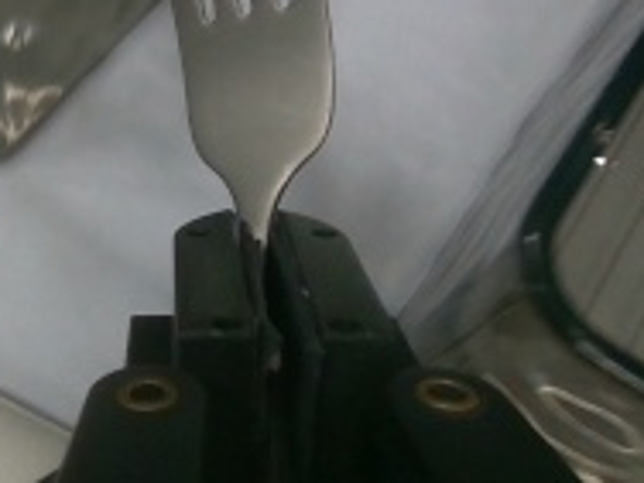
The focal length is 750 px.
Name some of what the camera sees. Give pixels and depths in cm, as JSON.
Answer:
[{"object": "fork", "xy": [251, 49], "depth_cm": 10.3}]

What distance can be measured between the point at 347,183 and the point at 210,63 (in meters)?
0.07

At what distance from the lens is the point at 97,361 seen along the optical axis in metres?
0.14

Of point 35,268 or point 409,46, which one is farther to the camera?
point 409,46

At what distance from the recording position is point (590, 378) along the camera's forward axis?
77 millimetres

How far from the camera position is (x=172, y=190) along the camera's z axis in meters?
0.16

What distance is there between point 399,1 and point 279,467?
0.14 m

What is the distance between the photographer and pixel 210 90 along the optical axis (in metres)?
0.10

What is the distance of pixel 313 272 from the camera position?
0.09 meters

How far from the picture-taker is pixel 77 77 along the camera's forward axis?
0.16 meters

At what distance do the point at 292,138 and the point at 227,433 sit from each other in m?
0.04

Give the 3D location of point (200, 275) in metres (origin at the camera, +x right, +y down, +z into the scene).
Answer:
(-0.015, 0.004, 0.089)

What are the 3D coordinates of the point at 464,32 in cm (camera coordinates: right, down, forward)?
(3.4, -5.1, 19.2)

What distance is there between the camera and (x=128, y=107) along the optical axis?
6.40 inches

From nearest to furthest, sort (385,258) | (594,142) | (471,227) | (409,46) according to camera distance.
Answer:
(594,142), (471,227), (385,258), (409,46)

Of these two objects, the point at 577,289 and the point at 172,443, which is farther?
the point at 577,289

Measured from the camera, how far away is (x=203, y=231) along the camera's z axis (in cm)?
10.0

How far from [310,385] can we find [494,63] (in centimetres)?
13.3
